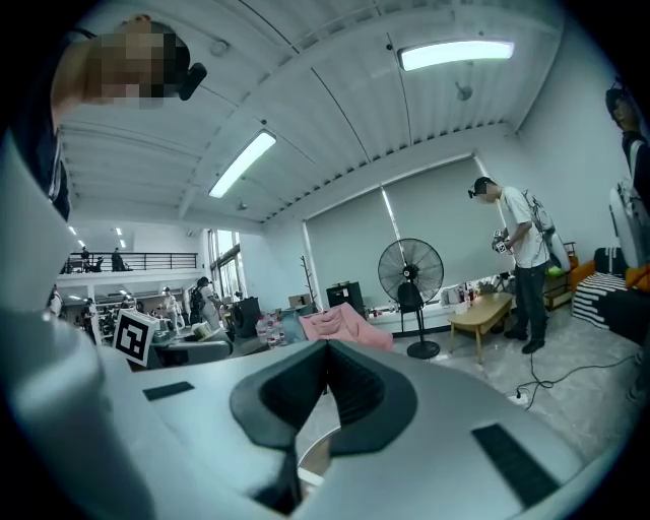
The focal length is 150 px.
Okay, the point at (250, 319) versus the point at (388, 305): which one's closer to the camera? The point at (388, 305), I think.
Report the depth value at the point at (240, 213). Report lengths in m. 3.02 meters or so.
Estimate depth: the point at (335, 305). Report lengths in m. The camera is 2.23 meters from the point at (335, 305).
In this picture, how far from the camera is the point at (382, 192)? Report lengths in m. Its depth is about 2.59 meters.
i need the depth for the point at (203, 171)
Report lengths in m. 1.58 meters, roughly.
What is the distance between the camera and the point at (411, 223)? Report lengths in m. Estimated at 2.36 meters.
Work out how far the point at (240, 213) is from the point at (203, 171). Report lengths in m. About 1.46 meters, straight-line.
